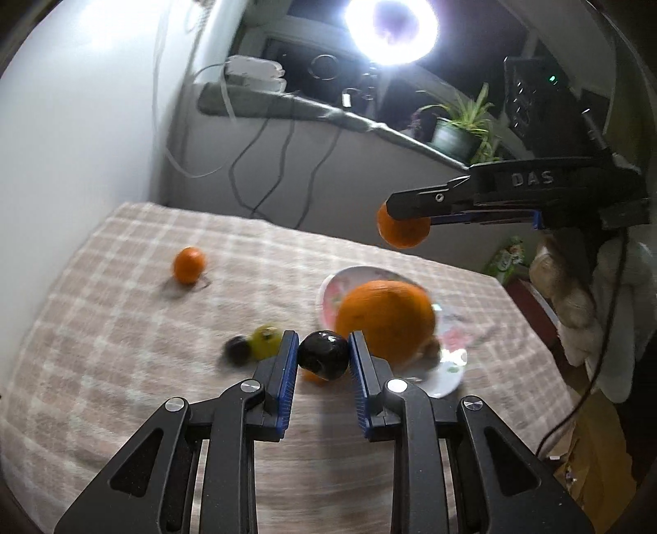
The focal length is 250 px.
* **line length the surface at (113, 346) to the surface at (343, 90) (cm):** 71
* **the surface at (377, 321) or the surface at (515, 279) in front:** surface at (377, 321)
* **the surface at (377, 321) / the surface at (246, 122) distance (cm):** 53
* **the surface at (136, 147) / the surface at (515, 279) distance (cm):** 125
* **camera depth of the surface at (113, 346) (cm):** 15
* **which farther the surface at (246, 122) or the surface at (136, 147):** surface at (246, 122)
